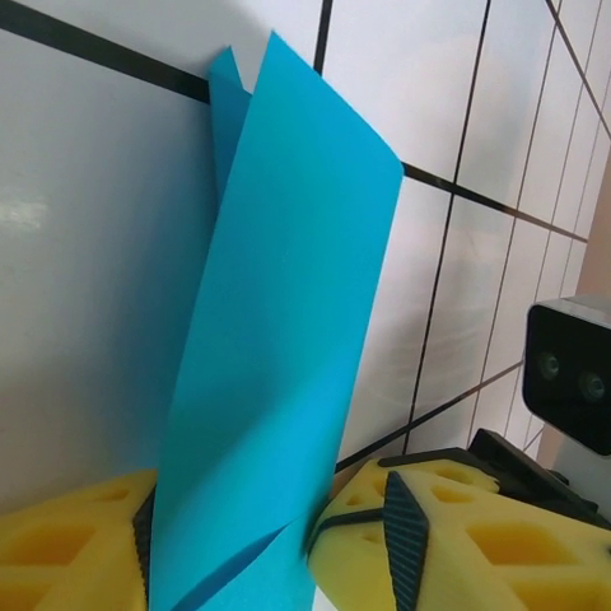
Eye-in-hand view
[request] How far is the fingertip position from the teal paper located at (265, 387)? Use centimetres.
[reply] 2.0 centimetres
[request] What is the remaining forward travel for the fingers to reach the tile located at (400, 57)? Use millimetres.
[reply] 94 millimetres
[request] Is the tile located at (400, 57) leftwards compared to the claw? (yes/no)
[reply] no
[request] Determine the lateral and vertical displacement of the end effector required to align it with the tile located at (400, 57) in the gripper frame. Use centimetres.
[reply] 3.4 centimetres to the right, 7.3 centimetres up
